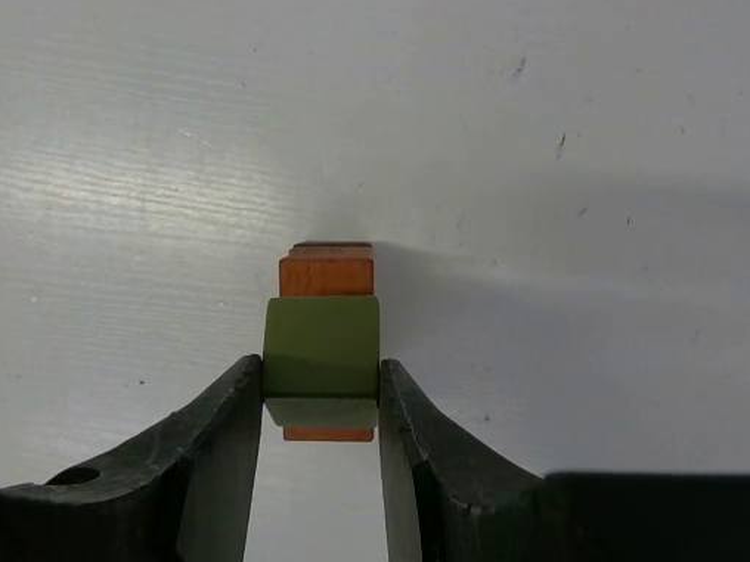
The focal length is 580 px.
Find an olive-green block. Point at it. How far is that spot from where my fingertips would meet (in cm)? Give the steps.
Where the fingertips would meet: at (319, 372), depth ≈ 14.9 cm
Olive-green block: at (321, 340), depth ≈ 14.9 cm
Ahead = object depth - fingertip depth = 14.9 - 14.9 = 0.0 cm
Right of the fingertips ≈ 0.0 cm
Down from the fingertips ≈ -0.8 cm
Total distance = sqrt(ahead^2 + right^2 + down^2) = sqrt(0.0^2 + 0.0^2 + (-0.8)^2) = 0.8 cm
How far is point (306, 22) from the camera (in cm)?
24.3
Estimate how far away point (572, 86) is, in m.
0.24
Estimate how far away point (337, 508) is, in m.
0.27
